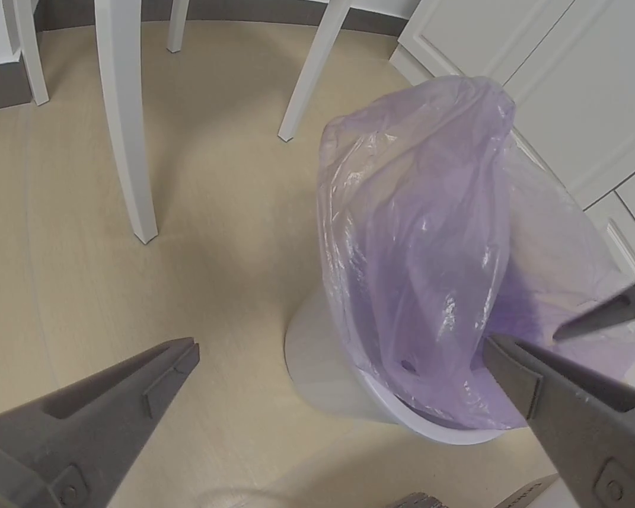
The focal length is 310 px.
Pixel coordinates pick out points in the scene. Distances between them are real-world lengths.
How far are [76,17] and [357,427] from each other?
1011 mm

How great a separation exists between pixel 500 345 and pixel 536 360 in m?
0.017

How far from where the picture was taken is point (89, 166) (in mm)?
411

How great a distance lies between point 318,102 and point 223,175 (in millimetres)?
336

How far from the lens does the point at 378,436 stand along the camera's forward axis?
1.340ft

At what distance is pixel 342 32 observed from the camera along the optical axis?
930 millimetres

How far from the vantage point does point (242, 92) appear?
0.603 meters

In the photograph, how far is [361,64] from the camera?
2.804 ft

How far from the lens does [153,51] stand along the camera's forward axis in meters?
0.560

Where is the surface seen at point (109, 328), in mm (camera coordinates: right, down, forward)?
(-257, 102, 345)

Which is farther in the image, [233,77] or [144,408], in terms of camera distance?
[233,77]

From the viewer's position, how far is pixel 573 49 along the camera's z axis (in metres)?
0.480

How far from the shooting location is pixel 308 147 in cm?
60.0

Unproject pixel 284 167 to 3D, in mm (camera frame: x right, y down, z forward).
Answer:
(-63, -159, 555)

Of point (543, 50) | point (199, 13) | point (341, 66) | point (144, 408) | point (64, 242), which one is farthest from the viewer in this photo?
point (341, 66)

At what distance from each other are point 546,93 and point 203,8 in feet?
3.132

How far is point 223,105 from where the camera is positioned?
0.568 meters

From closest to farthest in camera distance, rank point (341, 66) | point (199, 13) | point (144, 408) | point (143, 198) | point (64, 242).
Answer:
point (144, 408)
point (143, 198)
point (64, 242)
point (199, 13)
point (341, 66)

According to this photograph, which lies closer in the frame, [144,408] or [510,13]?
[144,408]

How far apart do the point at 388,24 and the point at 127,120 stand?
1.217 m

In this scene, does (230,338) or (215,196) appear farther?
(215,196)

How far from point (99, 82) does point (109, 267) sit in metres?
0.398

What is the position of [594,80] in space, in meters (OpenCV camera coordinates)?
(0.656, -0.372, 0.477)
